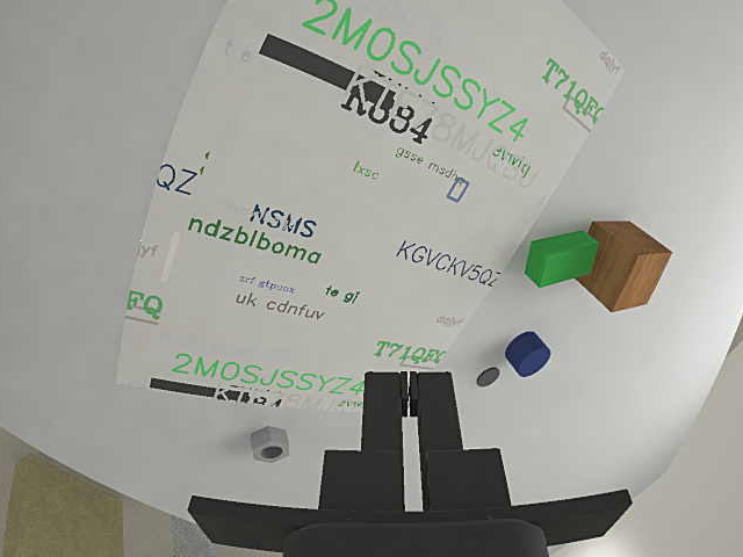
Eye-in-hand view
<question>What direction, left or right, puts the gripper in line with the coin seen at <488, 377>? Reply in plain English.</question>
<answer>For the coin seen at <488, 377>, it's right.</answer>
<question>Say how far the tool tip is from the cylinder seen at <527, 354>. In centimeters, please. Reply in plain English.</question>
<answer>About 17.8 cm from the cylinder seen at <527, 354>.</answer>
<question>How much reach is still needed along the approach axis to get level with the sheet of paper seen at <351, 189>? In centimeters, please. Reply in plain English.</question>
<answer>About 7.8 cm, forward only.</answer>
